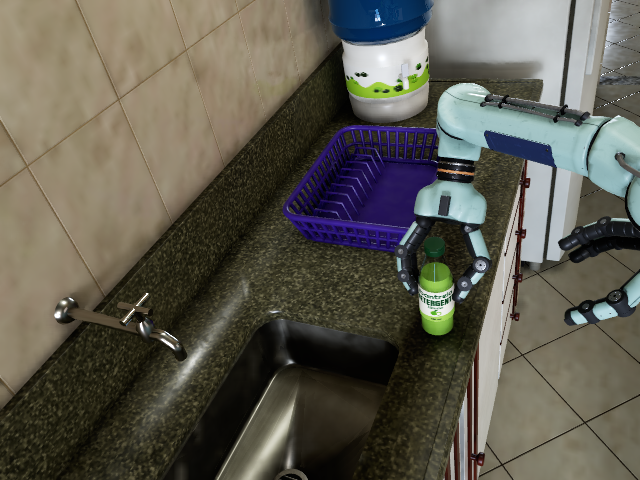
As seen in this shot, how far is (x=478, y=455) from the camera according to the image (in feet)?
4.108

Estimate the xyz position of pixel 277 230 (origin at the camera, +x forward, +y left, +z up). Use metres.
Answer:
(1.268, 0.098, 0.022)

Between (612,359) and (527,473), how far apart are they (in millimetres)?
541

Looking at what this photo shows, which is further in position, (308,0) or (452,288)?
(308,0)

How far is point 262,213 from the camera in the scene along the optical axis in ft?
4.368

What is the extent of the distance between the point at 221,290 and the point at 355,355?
1.009 feet

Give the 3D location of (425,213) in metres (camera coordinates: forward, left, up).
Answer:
(0.885, -0.170, 0.043)

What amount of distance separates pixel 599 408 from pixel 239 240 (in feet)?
4.306

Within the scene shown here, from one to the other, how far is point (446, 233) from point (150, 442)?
27.27 inches

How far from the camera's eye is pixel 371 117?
1577 mm

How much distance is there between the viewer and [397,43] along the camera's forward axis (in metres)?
1.427

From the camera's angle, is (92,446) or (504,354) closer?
(92,446)

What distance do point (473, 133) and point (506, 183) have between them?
47.8 cm

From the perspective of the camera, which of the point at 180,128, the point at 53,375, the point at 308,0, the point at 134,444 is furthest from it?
the point at 308,0

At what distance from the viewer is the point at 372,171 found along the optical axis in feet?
4.536

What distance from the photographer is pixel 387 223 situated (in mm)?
1212

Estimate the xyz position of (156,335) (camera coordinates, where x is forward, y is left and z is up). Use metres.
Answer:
(0.786, 0.234, -0.136)

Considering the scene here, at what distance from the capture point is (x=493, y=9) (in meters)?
1.686

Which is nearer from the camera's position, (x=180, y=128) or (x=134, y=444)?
(x=134, y=444)

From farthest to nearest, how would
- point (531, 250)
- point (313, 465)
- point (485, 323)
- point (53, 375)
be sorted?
point (531, 250), point (485, 323), point (313, 465), point (53, 375)

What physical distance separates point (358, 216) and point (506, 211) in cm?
31.9

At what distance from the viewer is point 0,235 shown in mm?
750

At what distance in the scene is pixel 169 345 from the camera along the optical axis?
0.786 metres
